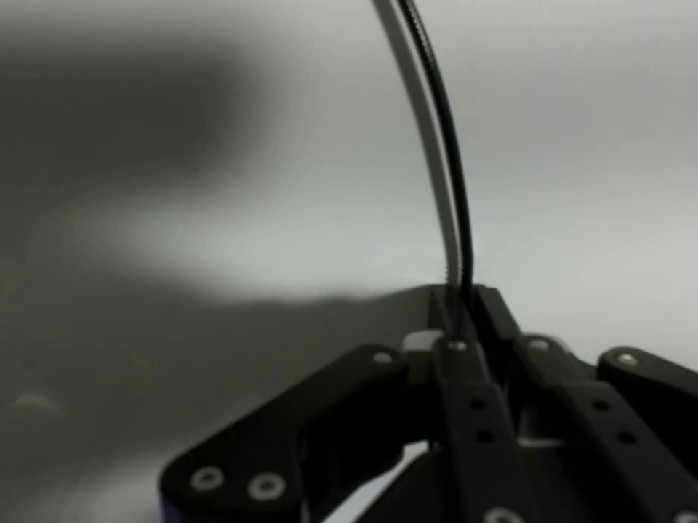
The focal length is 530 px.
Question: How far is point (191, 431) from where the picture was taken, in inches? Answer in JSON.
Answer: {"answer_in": 7.6}

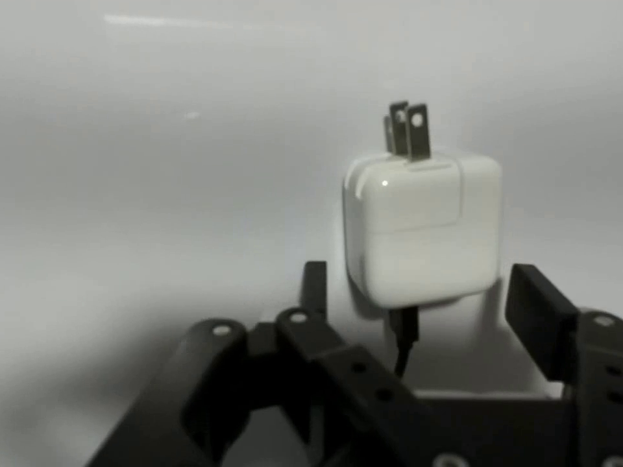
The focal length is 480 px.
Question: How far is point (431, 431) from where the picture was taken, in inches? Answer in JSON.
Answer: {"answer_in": 2.9}

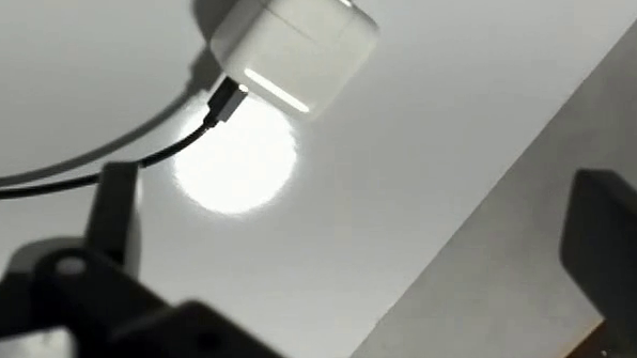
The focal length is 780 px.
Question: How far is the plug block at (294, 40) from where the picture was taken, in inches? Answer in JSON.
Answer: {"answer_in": 10.5}

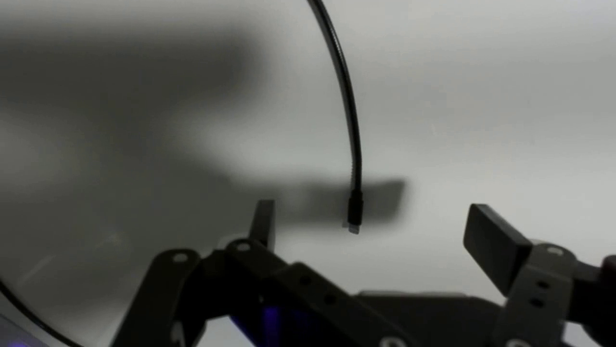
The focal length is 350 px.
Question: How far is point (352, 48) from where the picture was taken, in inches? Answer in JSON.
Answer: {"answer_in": 6.7}

